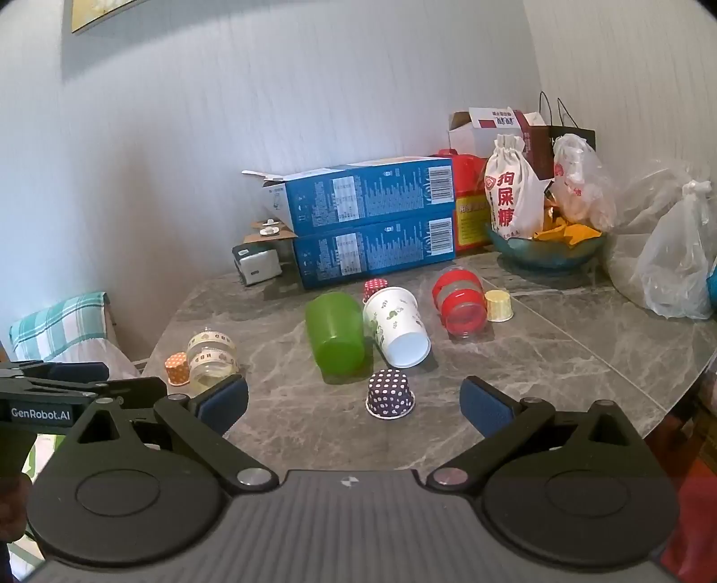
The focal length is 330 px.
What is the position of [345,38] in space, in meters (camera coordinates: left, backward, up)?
(0.023, -0.656, 0.660)

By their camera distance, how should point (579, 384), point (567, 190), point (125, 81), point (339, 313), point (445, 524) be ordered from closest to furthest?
1. point (445, 524)
2. point (579, 384)
3. point (339, 313)
4. point (567, 190)
5. point (125, 81)

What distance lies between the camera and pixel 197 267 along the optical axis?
799 mm

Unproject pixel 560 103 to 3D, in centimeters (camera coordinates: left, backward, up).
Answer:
(-64.2, -76.0, 61.0)

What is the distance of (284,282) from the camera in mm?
679

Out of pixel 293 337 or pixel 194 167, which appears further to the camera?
pixel 194 167

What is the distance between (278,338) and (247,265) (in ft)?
0.878

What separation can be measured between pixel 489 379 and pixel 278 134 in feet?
2.320

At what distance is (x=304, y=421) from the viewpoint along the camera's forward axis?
32.0 centimetres

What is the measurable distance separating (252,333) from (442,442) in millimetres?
340

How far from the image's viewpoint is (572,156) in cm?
42.3

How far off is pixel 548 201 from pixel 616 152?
15.98 inches

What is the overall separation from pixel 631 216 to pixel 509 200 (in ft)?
0.793

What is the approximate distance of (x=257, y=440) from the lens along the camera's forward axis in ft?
0.987

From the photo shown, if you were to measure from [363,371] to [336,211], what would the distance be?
1.009 ft

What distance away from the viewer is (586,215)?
17.85 inches

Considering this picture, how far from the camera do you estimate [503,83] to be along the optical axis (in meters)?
0.780

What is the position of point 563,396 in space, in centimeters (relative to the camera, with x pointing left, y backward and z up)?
(-21.0, -27.7, -9.7)

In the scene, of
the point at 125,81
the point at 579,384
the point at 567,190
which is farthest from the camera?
the point at 125,81

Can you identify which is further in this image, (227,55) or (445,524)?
(227,55)

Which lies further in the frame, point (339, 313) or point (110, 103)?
point (110, 103)

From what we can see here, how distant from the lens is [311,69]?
2.217 feet

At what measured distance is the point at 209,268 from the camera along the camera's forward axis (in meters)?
0.809
